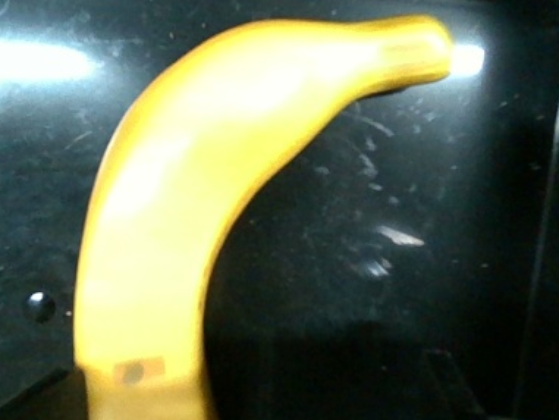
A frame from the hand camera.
**How much should the claw move across and up or down to aim at the banana @ (182, 237) (meters)?**
Shift it 0.015 m to the left and 0.048 m up.

